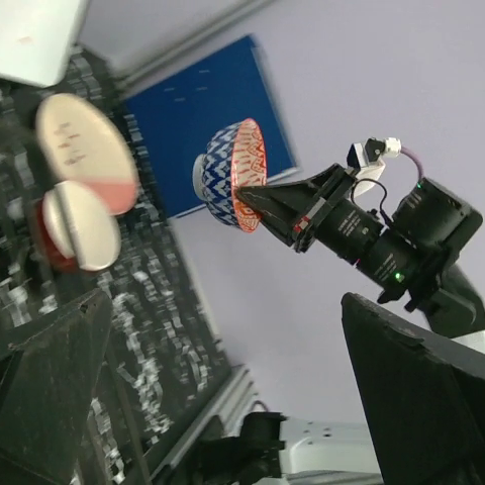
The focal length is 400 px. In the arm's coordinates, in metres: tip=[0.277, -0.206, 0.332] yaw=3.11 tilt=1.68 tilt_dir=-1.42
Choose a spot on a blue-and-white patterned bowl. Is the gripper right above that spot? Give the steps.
Blue-and-white patterned bowl: pixel (232, 164)
Going straight down, the gripper lands: left of the image
Offset right in the image ≈ 0.068 m
Offset up in the image ≈ 0.272 m
Image right, in the arm's axes = (cos(yaw), sin(yaw)) = (cos(3.11), sin(3.11)) = (-1.000, 0.032)
Image up, in the arm's axes = (-sin(yaw), cos(yaw)) = (-0.032, -1.000)
Move = offset right × image right + offset up × image up = 0.068 × (-1.000, 0.032) + 0.272 × (-0.032, -1.000) = (-0.077, -0.270) m
Target = tip + move = (0.277, -0.206) + (-0.077, -0.270) = (0.200, -0.476) m
Distance to move = √((-0.077)² + (-0.270)²) = 0.281 m
Lined up (within 0.02 m)? 0.281 ≥ 0.02, so no
